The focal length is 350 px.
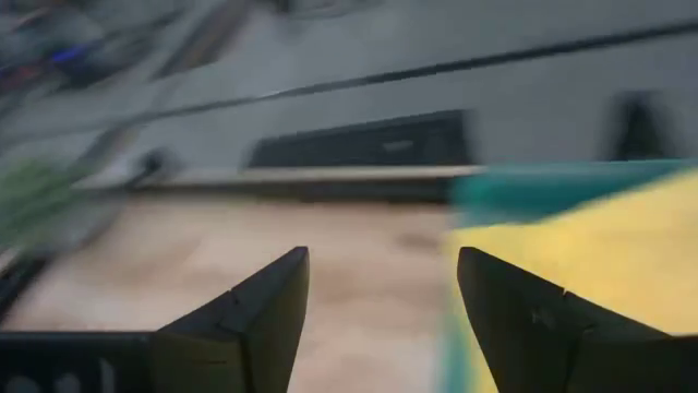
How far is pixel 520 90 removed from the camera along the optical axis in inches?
60.64

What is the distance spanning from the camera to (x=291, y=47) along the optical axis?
9.005 feet

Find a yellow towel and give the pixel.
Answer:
(590, 240)

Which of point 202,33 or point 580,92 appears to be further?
point 202,33

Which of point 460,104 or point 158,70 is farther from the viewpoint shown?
point 158,70

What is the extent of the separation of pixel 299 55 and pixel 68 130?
2.457m

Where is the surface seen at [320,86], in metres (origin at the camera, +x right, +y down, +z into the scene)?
(-0.199, -0.703, 2.230)

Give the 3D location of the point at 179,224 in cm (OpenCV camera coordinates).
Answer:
(-22.2, 3.4, 45.4)

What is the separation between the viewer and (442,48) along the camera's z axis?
1957mm

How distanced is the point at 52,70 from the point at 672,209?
16.225 ft

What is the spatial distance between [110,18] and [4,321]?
14.162 feet

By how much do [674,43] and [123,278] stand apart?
192.0cm

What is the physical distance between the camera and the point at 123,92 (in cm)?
342.7

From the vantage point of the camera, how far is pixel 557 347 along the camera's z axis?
62 millimetres

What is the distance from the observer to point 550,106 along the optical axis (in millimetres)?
1422

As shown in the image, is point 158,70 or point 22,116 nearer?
point 158,70

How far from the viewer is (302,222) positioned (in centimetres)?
36.9

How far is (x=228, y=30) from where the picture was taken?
11.606 feet
